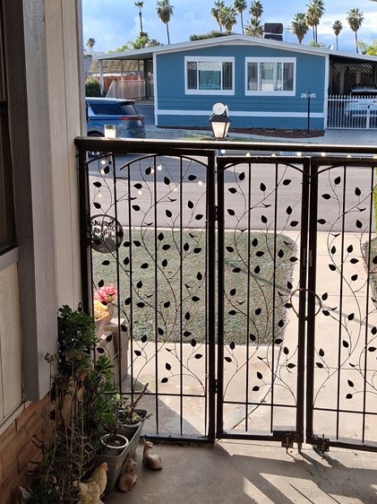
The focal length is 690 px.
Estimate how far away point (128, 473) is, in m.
2.934
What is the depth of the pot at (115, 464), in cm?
298.3
